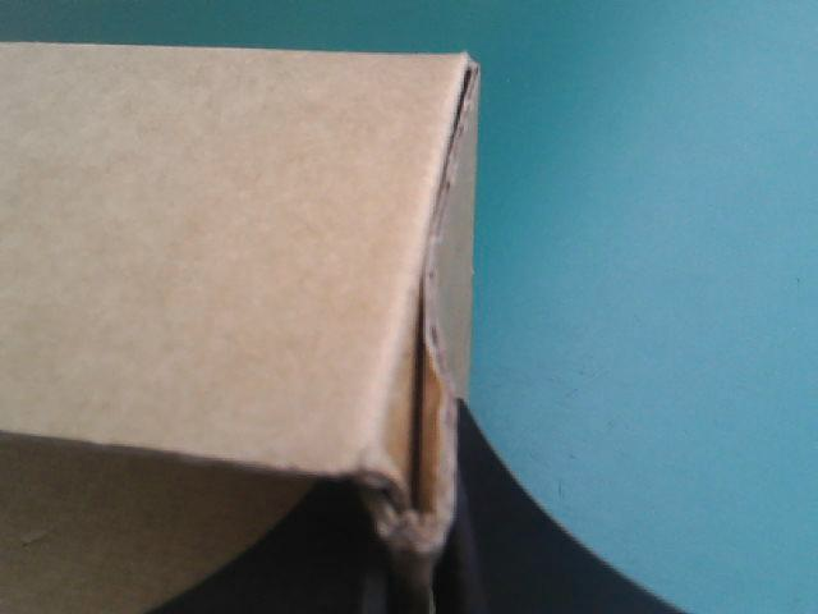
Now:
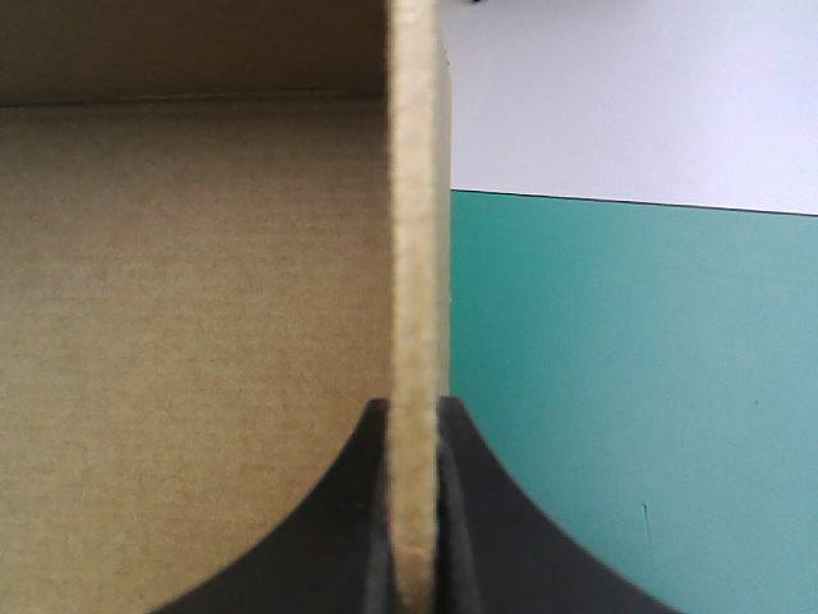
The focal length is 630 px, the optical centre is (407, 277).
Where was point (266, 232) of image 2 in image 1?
out of view
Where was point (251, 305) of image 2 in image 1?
out of view
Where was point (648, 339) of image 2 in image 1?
[815, 117]
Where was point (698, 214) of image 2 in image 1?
out of view
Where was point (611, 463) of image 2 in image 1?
[757, 232]
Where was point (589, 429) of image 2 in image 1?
[734, 195]
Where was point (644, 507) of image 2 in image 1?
[791, 279]
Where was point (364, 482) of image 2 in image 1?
on the gripper
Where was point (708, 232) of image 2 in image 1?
out of view
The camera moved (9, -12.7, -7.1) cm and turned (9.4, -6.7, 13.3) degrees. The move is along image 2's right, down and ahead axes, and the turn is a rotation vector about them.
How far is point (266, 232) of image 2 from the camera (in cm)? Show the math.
Same point in image 1: out of view, so can't triangulate
Depth ~ 17.5 cm
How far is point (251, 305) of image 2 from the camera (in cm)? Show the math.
Same point in image 1: out of view, so can't triangulate
Depth ~ 17.5 cm
